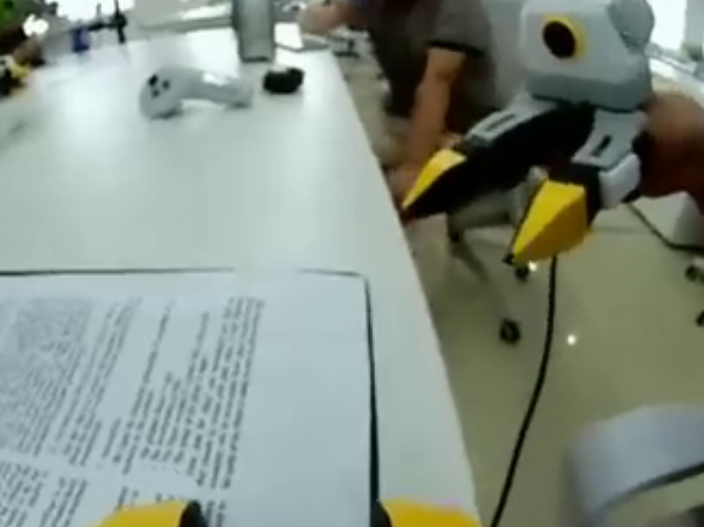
- Camera-wise, the point at (x=565, y=248) or the point at (x=470, y=334), which is closer?
- The point at (x=565, y=248).
- Which is farther away in this picture, the point at (x=61, y=362) or the point at (x=59, y=450)?
- The point at (x=61, y=362).
- please estimate depth for the point at (x=227, y=386)
- About 5.9 inches.
- how far away is the point at (x=108, y=97) from the point at (x=59, y=450)
- About 24.2 inches.
- For this image, determine the depth of the point at (x=108, y=97).
- About 22.8 inches.
- the camera and the point at (x=575, y=289) less than 30 inches apart? Yes or no?
- No.
